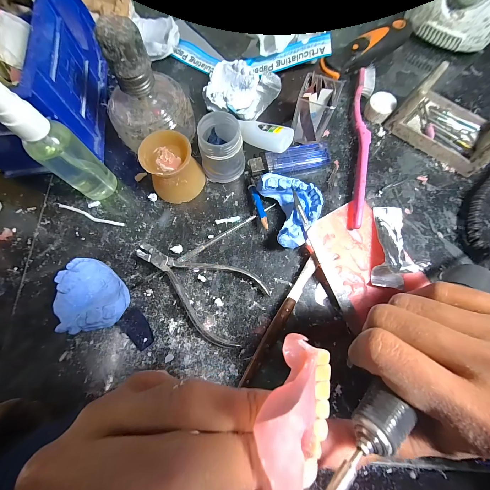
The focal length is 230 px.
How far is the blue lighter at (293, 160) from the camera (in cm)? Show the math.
Opposite edges: (249, 170), (328, 152)
Actual span parallel to the image plane ≈ 8.4 cm
Span in pixels = √((328 - 249)² + (170 - 152)²) = 81 px
Depth = focal length · actual span / span in pixels = 230 · 8.4 / 81 = 23.9 cm
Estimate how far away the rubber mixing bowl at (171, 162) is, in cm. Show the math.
Opposite edges: (153, 132), (188, 202)
Actual span parallel to the image plane ≈ 7.4 cm
Span in pixels = √((188 - 153)² + (202 - 132)²) = 78 px
Depth = focal length · actual span / span in pixels = 230 · 7.4 / 78 = 21.8 cm
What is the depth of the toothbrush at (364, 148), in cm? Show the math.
Opposite edges: (365, 67), (356, 229)
Actual span parallel to the image plane ≈ 17.0 cm
Span in pixels = √((365 - 356)² + (229 - 67)²) = 162 px
Depth = focal length · actual span / span in pixels = 230 · 17.0 / 162 = 24.1 cm
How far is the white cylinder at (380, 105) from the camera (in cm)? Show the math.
Opposite edges: (389, 92), (370, 122)
Actual span parallel to the image plane ≈ 3.9 cm
Span in pixels = √((389 - 370)² + (122 - 92)²) = 36 px
Depth = focal length · actual span / span in pixels = 230 · 3.9 / 36 = 24.9 cm
